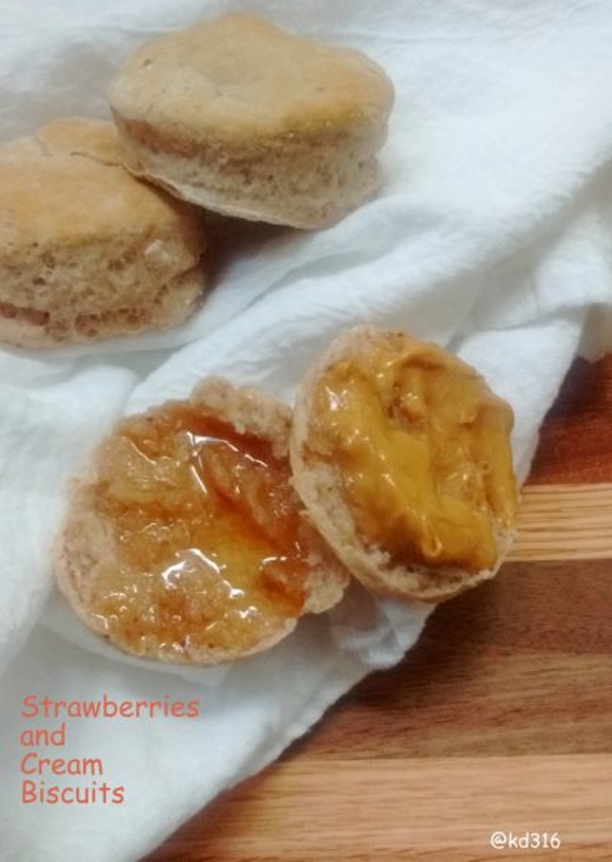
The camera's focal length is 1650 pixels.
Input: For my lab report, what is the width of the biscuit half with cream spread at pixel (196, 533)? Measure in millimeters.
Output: 65 millimeters.
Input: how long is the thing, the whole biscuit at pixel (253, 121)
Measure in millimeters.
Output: 63 millimeters.
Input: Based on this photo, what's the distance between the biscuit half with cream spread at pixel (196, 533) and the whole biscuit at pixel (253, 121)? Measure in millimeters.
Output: 93 millimeters.
